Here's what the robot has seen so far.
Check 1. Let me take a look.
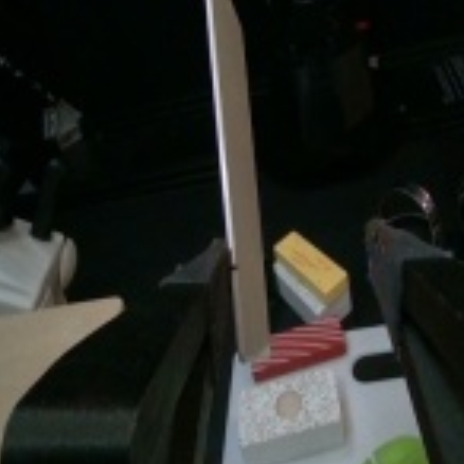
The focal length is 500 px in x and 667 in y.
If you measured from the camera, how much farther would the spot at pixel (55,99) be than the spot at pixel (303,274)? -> 31.2 cm.
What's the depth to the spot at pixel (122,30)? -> 66.8 cm.
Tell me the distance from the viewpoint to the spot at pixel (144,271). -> 49.6 cm.
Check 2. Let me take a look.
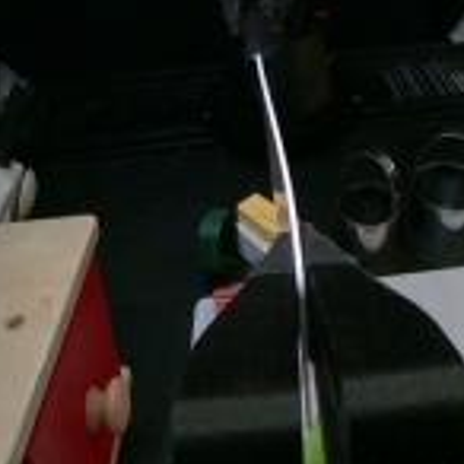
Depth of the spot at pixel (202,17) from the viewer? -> 65.9 cm.
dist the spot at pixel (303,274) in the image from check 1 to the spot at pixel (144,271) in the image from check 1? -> 17.5 cm.
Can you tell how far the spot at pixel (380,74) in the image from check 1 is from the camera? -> 59.1 cm.
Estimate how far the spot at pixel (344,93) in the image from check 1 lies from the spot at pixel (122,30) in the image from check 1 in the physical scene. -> 32.9 cm.
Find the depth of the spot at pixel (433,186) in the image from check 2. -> 42.8 cm.
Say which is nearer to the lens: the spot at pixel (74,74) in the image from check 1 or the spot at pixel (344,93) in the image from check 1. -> The spot at pixel (344,93) in the image from check 1.
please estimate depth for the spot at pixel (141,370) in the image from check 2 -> 35.8 cm.
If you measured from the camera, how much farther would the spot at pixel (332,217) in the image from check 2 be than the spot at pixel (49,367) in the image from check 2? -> 21.7 cm.
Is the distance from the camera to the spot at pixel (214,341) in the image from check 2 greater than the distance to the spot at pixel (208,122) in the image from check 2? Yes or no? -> No.
